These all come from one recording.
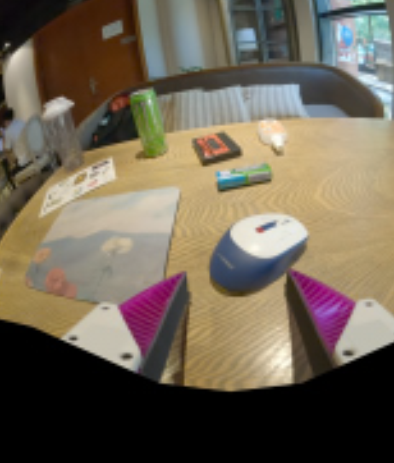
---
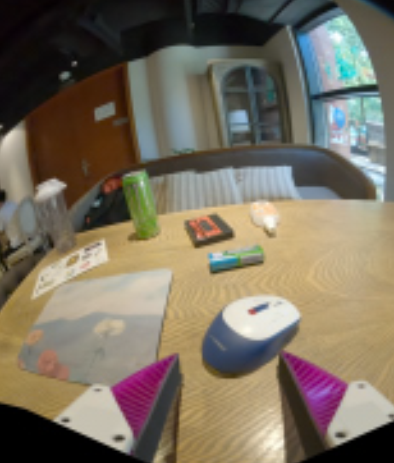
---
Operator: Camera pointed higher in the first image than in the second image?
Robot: No
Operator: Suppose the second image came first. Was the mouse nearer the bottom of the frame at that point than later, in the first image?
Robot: Yes
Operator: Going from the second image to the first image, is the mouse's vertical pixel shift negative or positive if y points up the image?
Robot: Positive
